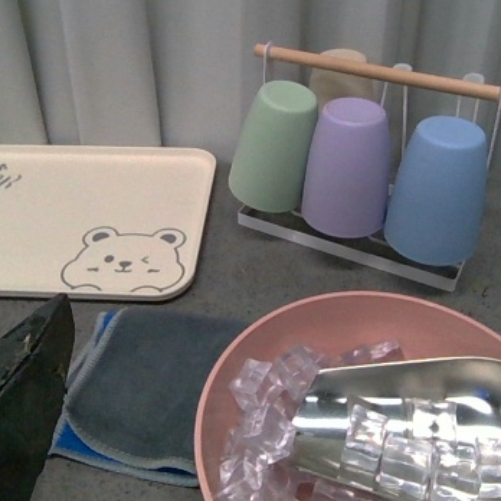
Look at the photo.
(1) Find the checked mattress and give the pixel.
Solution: No checked mattress in view
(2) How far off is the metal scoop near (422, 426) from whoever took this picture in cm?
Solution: 30.7
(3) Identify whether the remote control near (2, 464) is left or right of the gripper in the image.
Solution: Not in view
